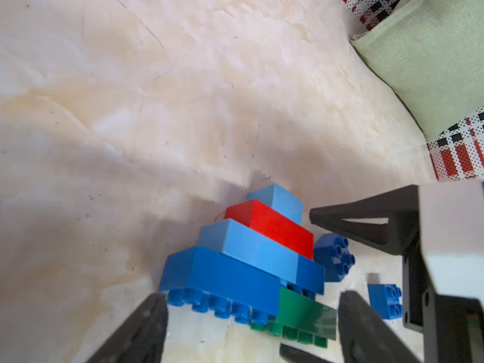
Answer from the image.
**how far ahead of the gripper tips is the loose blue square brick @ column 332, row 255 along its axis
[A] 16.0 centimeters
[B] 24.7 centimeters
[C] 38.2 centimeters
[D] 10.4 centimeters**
D

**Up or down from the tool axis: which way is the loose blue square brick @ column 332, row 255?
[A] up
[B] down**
B

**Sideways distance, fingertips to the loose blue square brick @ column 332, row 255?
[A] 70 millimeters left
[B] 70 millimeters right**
B

